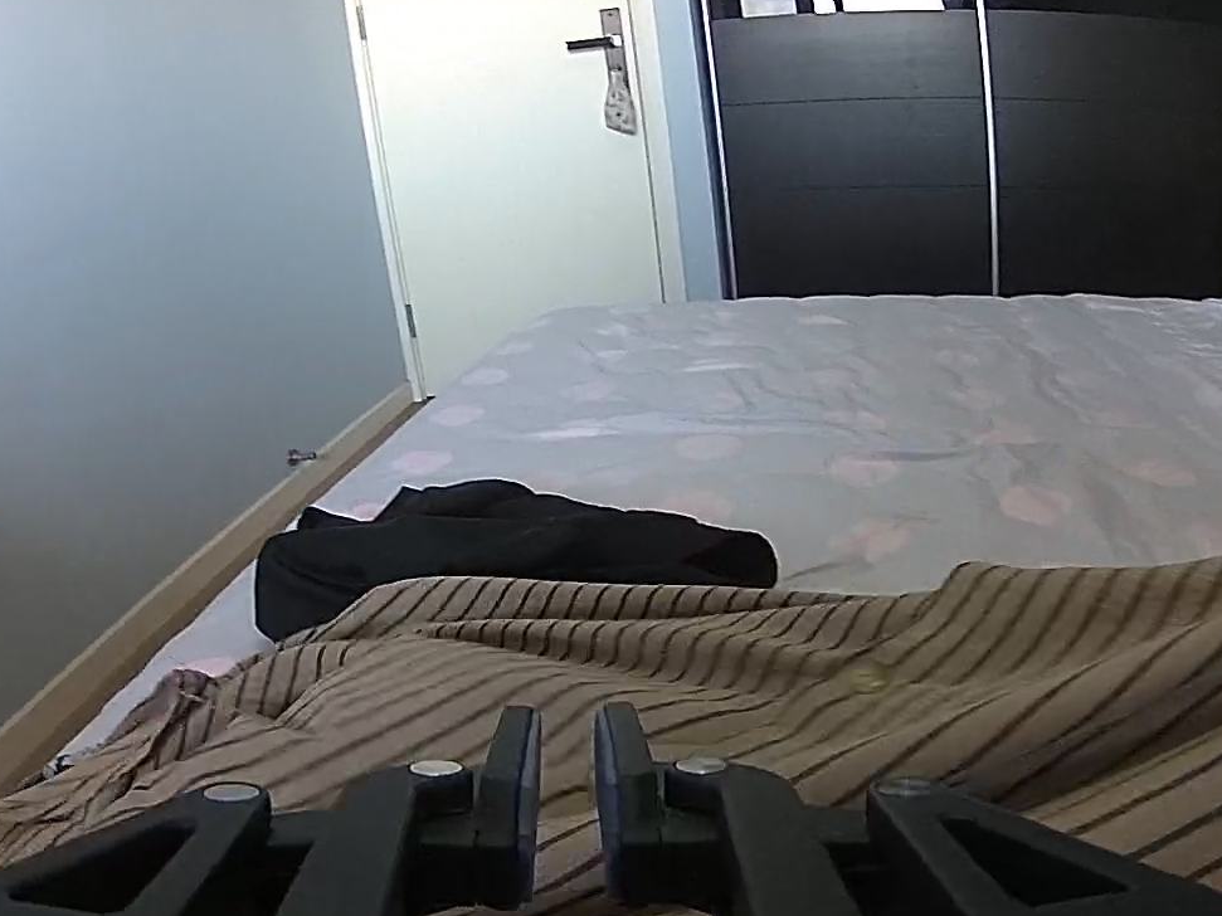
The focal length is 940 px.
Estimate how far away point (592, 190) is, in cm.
234.3
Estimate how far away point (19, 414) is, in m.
1.34
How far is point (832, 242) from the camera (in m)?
2.29
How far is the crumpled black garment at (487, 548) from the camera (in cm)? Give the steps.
True span ≈ 35.3 cm
Opposite edges: (254, 574), (708, 524)
Apparent span = √((708 − 254)² + (574 − 524)²) = 457 px
Distance = focal length × true span ÷ apparent span = 940 × 35.3 ÷ 457 = 72.6 cm
